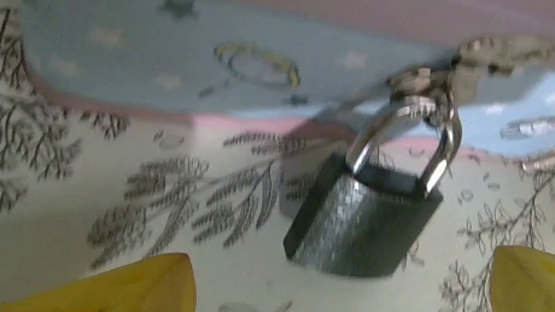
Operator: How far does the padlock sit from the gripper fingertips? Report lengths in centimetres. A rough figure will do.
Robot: 2 centimetres.
